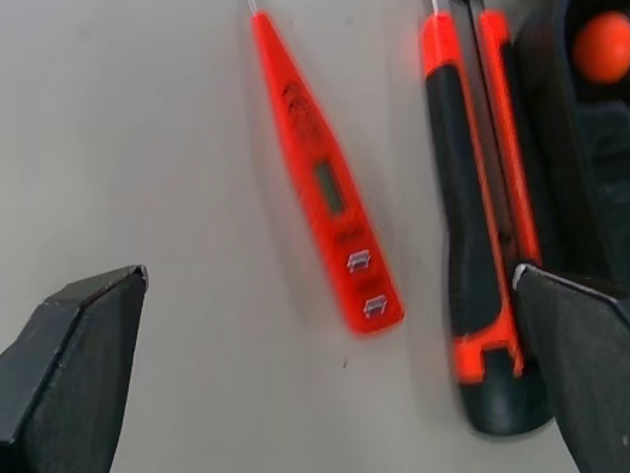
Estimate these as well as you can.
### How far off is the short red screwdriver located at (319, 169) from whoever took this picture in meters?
0.161 metres

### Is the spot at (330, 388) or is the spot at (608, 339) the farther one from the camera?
The spot at (330, 388)

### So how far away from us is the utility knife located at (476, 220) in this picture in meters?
0.176 metres

